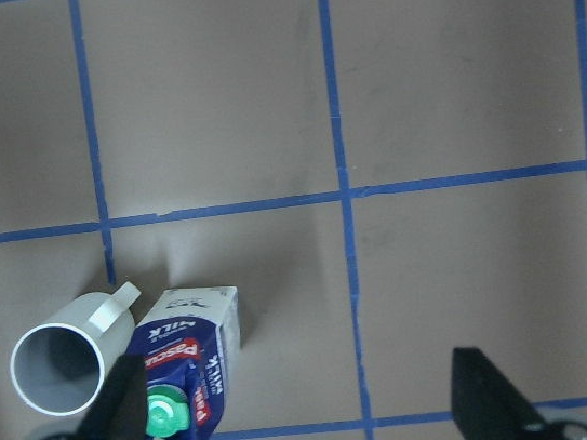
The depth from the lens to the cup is 48.5 cm.
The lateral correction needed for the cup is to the left.
